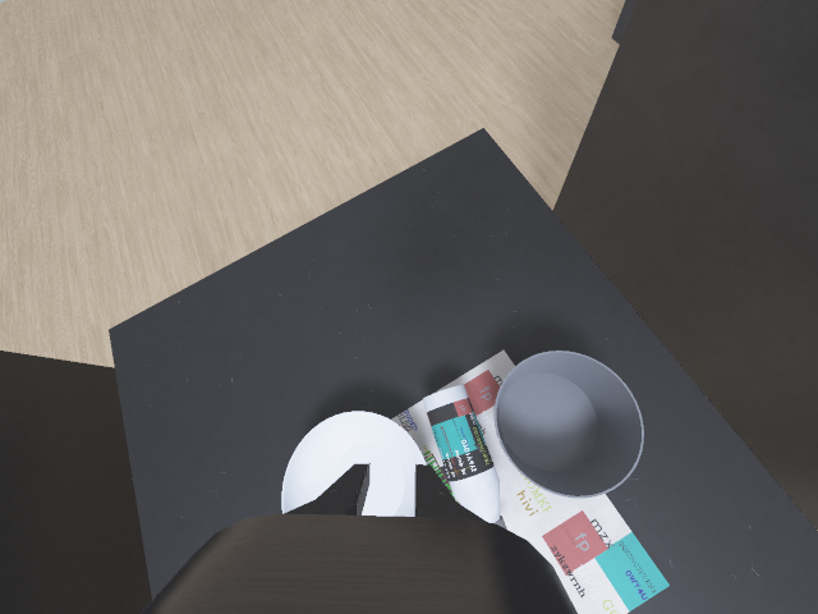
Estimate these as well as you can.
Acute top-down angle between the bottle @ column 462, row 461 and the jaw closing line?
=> 71 deg
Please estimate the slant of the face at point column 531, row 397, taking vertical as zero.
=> 90 deg
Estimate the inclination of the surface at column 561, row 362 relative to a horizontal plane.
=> 84 deg
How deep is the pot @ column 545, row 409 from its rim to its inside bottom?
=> 7.9 centimetres
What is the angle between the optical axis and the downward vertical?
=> 21 deg
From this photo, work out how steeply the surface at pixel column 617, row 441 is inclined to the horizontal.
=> 83 deg
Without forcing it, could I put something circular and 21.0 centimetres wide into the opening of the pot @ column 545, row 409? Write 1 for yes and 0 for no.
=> 0
